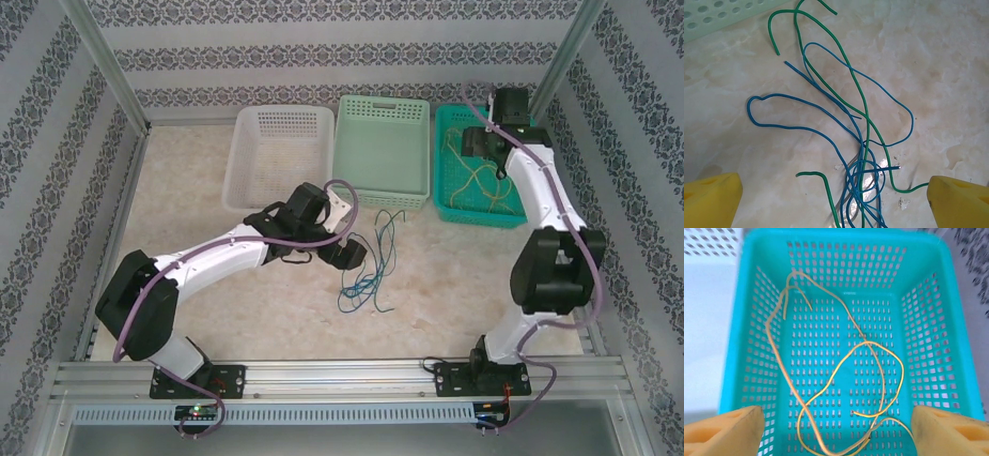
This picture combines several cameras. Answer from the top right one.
Operator: How far to the left or right of where the gripper is pointing is the mint basket @ (712,14)? Tell me briefly.
Robot: 119 millimeters left, approximately.
Operator: Forward distance along the gripper's pointing direction, fingertips to the mint basket @ (712,14)? Tell me briefly.
Robot: Roughly 135 millimeters ahead of the tips.
Operator: In the wrist camera image, does the gripper need to move up or down to point straight at the mint basket @ (712,14)? Tell me briefly.
Robot: Looks like up.
